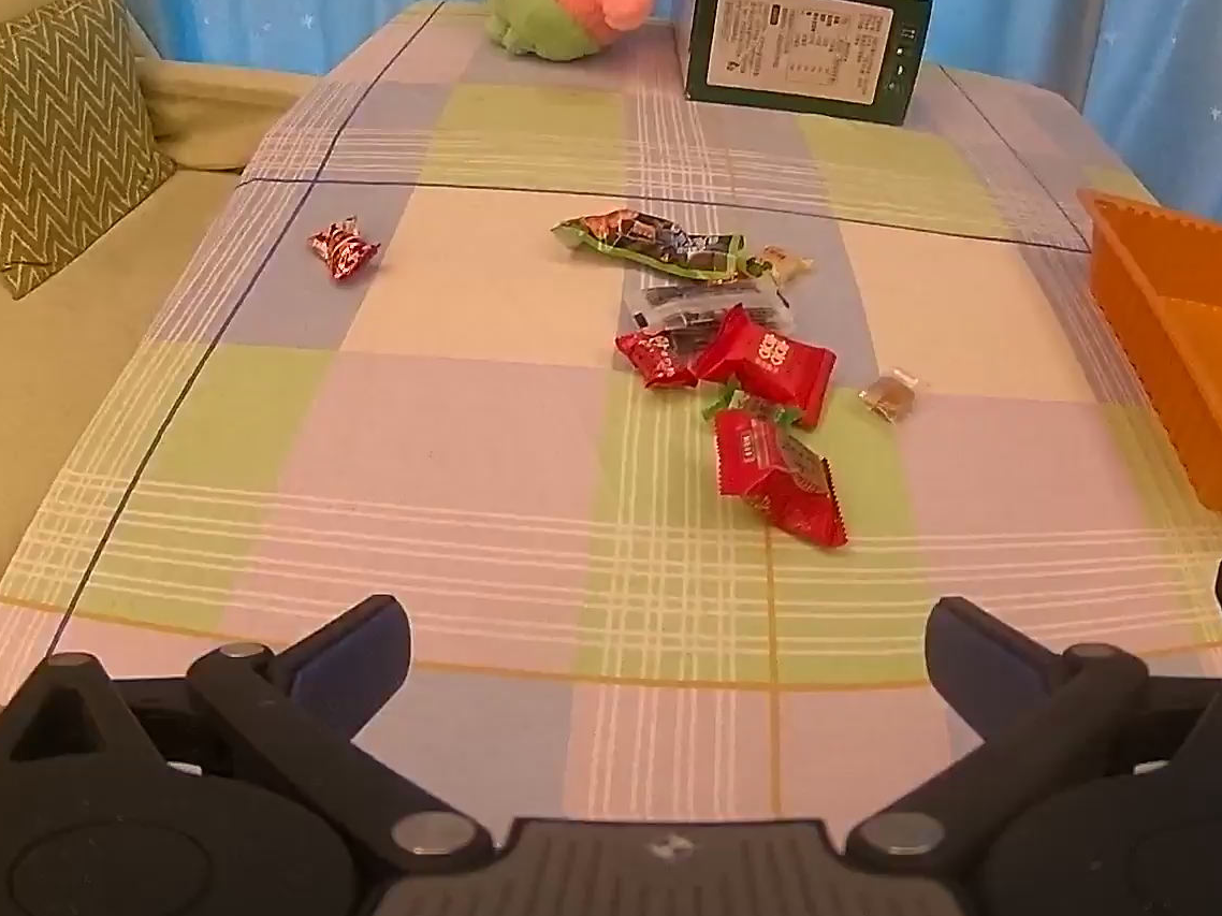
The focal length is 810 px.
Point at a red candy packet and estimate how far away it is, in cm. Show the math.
Location: (771, 366)
Edge pixels: (713, 340), (826, 391)
Size in the image = sqrt((826 - 713)^2 + (391 - 340)^2) = 124 px
Physical size ≈ 6.4 cm
Depth = focal length * physical size / size in the image = 810 * 6.4 / 124 = 41.8 cm
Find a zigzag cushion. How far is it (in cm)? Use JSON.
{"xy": [31, 114], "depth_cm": 80.8}
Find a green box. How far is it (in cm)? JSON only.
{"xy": [818, 32], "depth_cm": 61.4}
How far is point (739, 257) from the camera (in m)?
0.457
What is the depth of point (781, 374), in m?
0.392
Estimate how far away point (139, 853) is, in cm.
4.8
